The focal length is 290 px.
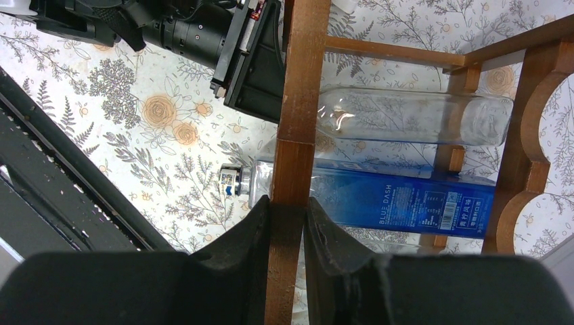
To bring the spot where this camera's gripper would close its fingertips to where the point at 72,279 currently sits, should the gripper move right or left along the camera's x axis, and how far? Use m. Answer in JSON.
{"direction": "left", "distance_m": 0.023}

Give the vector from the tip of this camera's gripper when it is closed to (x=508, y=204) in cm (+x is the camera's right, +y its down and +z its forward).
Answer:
(17.5, 1.3, 8.2)

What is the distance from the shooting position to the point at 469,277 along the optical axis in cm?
3.2

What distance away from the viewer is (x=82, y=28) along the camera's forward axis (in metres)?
0.26

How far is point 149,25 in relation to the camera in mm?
254

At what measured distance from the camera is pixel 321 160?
0.37 m

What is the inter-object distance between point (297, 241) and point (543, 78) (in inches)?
8.77

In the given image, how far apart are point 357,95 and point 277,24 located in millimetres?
121

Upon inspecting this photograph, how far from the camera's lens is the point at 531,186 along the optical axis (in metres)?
0.22

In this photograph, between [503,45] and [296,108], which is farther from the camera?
[503,45]

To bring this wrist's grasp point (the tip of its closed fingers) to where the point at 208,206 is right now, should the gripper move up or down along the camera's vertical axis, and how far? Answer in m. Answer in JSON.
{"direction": "down", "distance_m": 0.035}

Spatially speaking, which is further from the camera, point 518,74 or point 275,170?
point 518,74

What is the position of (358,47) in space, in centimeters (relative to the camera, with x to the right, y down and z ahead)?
(7.9, -13.7, 33.6)

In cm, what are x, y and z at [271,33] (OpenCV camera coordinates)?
(-1.7, -11.8, 25.9)

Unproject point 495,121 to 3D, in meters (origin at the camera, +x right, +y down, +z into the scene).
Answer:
(0.208, -0.045, 0.294)

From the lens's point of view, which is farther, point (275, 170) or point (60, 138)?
point (60, 138)

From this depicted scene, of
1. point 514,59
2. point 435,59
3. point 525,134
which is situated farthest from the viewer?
point 435,59

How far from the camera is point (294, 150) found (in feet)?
0.41

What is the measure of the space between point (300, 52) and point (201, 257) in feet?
0.30

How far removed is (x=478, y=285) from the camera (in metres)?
0.03

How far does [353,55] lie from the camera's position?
1.172 ft

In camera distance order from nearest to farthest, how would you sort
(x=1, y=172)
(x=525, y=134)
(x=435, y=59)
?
(x=525, y=134), (x=435, y=59), (x=1, y=172)

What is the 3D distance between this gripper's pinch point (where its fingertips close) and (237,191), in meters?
0.23

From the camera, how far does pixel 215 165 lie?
0.38m

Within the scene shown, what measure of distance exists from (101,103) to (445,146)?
0.43 metres

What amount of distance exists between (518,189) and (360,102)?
16.4 centimetres
